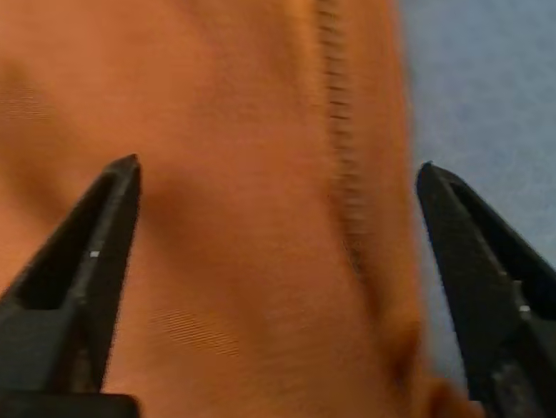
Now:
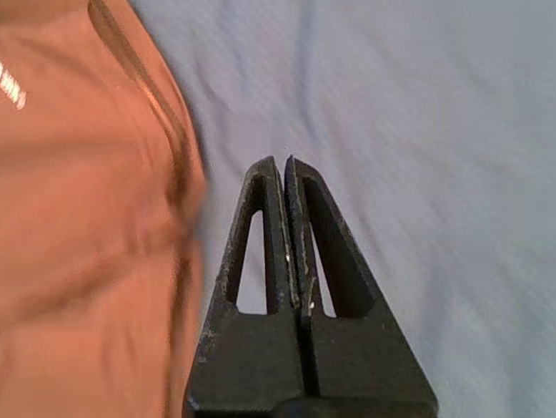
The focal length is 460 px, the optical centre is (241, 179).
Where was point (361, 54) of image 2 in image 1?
out of view
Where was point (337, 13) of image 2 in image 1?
out of view
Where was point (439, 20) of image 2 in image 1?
out of view
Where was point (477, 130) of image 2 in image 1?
out of view
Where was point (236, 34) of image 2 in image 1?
out of view
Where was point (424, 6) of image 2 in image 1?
out of view
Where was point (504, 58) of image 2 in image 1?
out of view
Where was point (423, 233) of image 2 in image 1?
out of view
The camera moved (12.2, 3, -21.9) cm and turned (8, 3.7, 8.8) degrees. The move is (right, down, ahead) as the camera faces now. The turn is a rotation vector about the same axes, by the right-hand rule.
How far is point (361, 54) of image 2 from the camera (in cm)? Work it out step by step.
In image 1: out of view, so can't triangulate
Depth ≈ 32.4 cm
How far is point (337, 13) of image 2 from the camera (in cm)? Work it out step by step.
In image 1: out of view, so can't triangulate
Depth ≈ 32.8 cm
